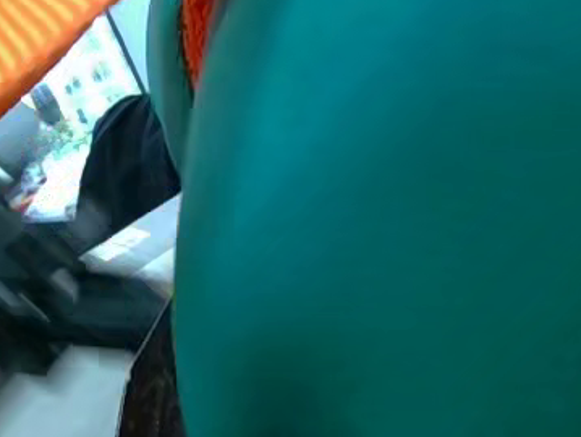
Please tell me the depth of the spot at pixel (322, 140) as seen from the camera. (in metres) 0.053 m
So which is further, the spot at pixel (555, 10) or the spot at pixel (172, 361)? the spot at pixel (172, 361)
What's the depth of the spot at pixel (580, 41) in this frame? (in metres) 0.046 m
